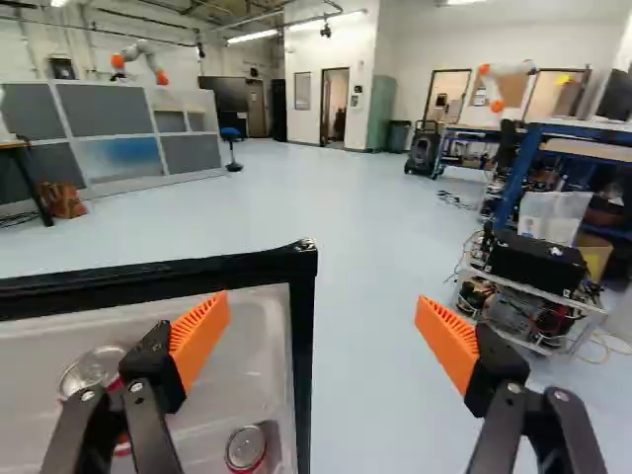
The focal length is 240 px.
1. If you measured from the camera, would the surface at (503, 316) or the surface at (534, 84) be closer?
Between the surface at (503, 316) and the surface at (534, 84), the lens is nearest to the surface at (503, 316).
2. Which is the more distant of the surface at (552, 317) and the surface at (400, 39)?
Between the surface at (400, 39) and the surface at (552, 317), the one that lies farther from the camera is the surface at (400, 39).
3. How far off is the surface at (167, 127) from whoever took this picture?
In this image, the depth of the surface at (167, 127) is roughly 3.01 m.
4. Compare the depth of the surface at (161, 39) and the surface at (342, 359); which is closer to the camera?
Of the surface at (161, 39) and the surface at (342, 359), nearest the camera position is the surface at (342, 359).
5. The surface at (552, 317) is how far from the surface at (167, 127)?
Between the surface at (167, 127) and the surface at (552, 317), the distance is 4.10 m.
